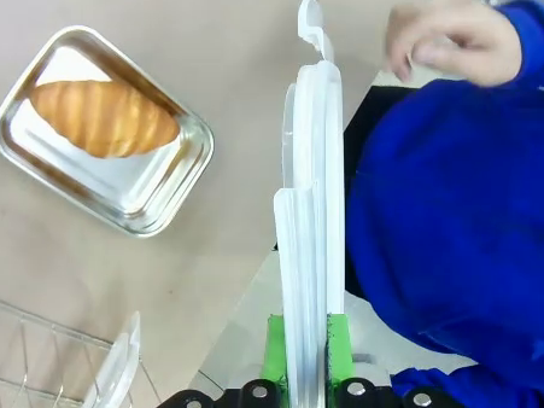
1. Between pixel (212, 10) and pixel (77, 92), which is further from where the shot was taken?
pixel (212, 10)
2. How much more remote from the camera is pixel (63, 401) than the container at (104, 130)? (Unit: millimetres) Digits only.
87
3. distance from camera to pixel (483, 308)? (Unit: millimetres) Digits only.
391
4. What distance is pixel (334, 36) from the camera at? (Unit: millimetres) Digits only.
484
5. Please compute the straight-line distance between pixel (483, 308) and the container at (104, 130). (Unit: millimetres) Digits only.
382
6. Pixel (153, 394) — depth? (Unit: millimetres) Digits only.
471
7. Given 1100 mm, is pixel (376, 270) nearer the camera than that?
yes
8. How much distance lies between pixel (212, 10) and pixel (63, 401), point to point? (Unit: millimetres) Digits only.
448
